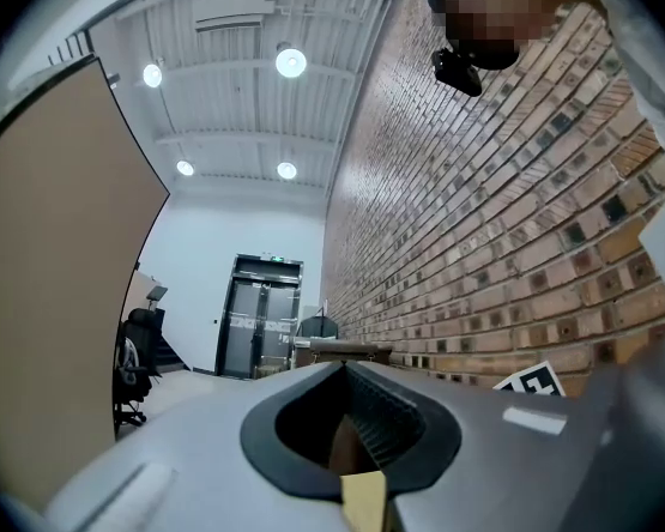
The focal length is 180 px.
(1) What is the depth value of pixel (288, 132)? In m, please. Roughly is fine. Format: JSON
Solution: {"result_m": 4.34}
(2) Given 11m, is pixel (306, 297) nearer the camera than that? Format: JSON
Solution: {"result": true}
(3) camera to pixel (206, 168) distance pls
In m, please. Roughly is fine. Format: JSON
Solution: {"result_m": 5.22}
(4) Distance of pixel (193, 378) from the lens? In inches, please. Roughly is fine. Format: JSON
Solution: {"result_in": 112}
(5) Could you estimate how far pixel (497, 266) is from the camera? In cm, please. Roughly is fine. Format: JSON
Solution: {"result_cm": 39}
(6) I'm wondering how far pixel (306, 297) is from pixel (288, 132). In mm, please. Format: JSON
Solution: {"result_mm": 4592}
